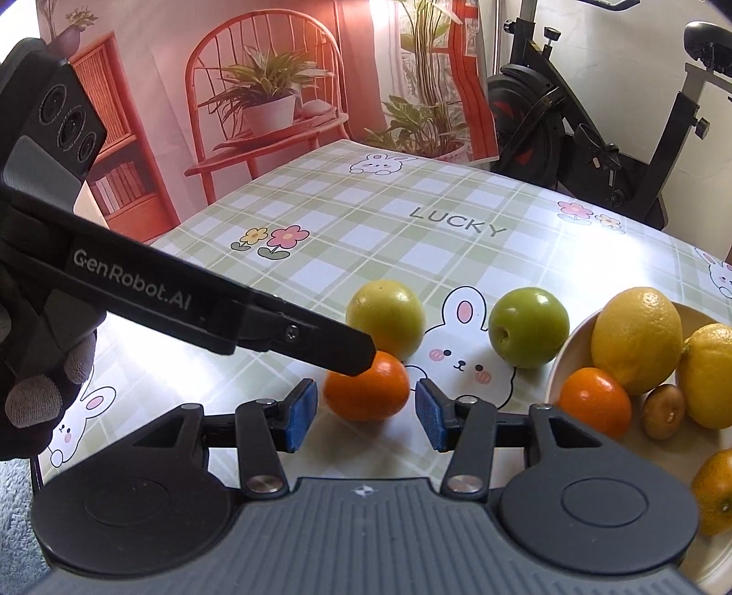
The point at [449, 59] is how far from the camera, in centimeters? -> Estimated at 84.1 centimeters.
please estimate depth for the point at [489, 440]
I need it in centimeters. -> The point at [489, 440] sits about 7.3 centimeters away.
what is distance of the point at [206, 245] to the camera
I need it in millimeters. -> 331 millimeters from the camera.
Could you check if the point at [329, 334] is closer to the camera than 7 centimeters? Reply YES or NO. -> NO
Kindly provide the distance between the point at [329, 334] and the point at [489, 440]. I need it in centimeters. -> Close to 7.0 centimeters.
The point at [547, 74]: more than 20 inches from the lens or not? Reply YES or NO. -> YES
